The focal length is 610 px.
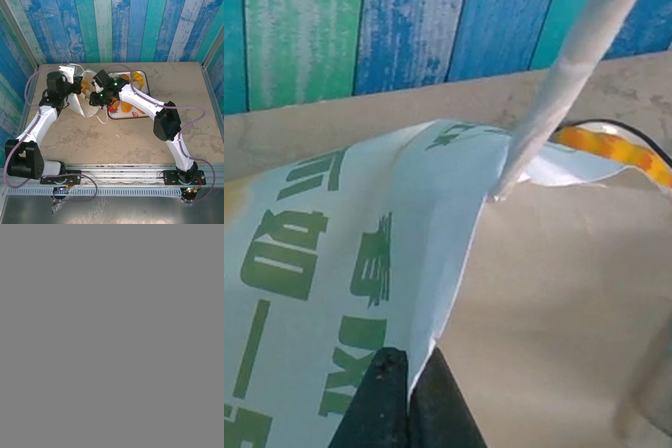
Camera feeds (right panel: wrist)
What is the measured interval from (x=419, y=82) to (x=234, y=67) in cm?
17.6

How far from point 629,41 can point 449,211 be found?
0.609 m

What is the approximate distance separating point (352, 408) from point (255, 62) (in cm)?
44.6

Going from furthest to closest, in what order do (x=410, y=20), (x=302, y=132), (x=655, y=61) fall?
(x=655, y=61) > (x=410, y=20) > (x=302, y=132)

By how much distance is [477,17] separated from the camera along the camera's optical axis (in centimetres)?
53.6

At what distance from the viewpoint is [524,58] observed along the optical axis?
60.2 cm

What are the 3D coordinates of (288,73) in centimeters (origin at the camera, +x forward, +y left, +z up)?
(49.0, 13.4, 12.6)

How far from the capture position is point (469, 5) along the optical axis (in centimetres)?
52.1

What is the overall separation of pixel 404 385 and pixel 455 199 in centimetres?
4.3

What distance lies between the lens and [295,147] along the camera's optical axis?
0.463 m

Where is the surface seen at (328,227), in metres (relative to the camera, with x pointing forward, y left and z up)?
(0.149, 0.030, -0.001)

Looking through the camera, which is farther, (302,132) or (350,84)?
(350,84)

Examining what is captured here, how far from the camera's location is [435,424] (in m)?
0.070

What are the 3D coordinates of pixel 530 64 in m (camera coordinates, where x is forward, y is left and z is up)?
(0.612, -0.083, 0.163)

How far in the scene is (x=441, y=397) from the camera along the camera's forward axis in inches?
3.01

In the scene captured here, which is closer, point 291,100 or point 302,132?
point 302,132

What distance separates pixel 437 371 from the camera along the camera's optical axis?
3.28 inches

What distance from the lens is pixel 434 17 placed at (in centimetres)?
51.4

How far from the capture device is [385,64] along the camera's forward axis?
529 millimetres

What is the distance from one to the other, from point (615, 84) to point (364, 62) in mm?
256

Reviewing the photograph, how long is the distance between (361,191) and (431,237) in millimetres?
43

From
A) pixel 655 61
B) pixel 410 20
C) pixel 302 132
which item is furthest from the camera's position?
pixel 655 61
